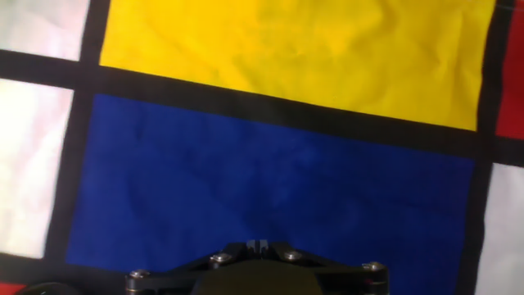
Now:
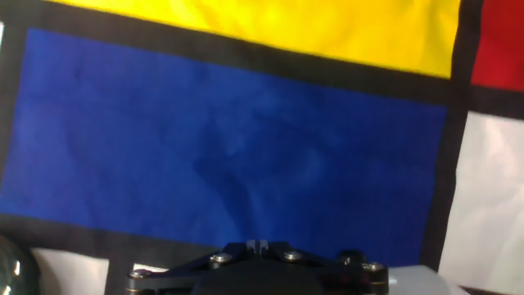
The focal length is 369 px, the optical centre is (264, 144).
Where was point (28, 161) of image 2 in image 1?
[92, 212]
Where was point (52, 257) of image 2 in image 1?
out of view
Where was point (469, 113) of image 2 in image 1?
[494, 165]
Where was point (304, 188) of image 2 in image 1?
[343, 235]
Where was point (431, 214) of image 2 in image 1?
[461, 259]
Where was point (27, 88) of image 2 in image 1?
[92, 147]
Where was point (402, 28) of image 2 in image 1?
[430, 86]
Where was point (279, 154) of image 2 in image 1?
[319, 203]
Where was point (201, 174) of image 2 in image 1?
[247, 223]
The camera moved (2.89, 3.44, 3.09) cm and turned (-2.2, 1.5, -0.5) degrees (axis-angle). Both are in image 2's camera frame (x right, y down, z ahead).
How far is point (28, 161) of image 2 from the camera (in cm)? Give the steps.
Match in image 1: (92, 212)
Lens distortion: small
Corrected for the turn = (92, 212) rotated by (2.2, -1.5, 0.5) degrees = (81, 197)
Disparity in x = 81 - 28 = 53 px
Pixels from centre = 81 - 264 = -183 px
Depth = (focal length × move right - pixels from centre × move ahead) / disparity = (369 × 2.89 - (-183) × 3.09) / 53 = (1066.41 - (-565.47)) / 53 = 1631.88 / 53 = 30.8 cm
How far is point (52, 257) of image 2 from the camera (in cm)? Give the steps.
Match in image 1: out of view, so can't triangulate
Estimated depth ≈ 31.3 cm
